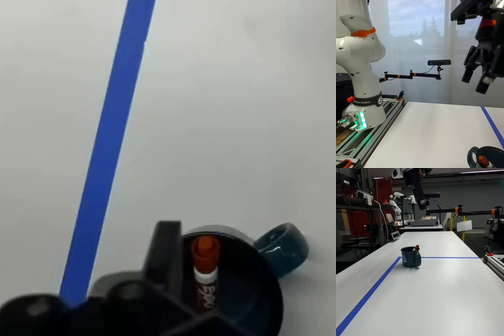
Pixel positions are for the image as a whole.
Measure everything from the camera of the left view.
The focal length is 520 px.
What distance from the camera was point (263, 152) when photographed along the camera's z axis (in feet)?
1.449

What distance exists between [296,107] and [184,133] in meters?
0.099

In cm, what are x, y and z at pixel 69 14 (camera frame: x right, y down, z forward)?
(-8.4, -13.3, 46.5)

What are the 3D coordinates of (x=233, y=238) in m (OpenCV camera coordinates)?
(0.046, 0.049, 0.355)

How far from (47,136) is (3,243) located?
0.103 m

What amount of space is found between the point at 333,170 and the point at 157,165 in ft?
0.498

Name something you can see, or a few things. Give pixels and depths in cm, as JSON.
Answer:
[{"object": "dark teal mug", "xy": [253, 301], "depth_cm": 39.5}, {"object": "marker", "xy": [204, 273], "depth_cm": 35.6}]

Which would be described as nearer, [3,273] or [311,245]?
[311,245]

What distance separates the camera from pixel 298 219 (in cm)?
43.8

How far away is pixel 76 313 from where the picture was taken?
11.7 cm

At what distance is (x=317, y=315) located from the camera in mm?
436

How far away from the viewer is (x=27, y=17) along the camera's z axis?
0.470 meters

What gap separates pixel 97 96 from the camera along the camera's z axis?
0.462 meters

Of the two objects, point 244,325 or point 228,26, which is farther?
point 228,26

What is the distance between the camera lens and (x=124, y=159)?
0.458 m

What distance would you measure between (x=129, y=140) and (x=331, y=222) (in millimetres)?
189

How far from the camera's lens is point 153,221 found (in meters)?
0.454

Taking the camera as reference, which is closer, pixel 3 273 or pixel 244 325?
pixel 244 325
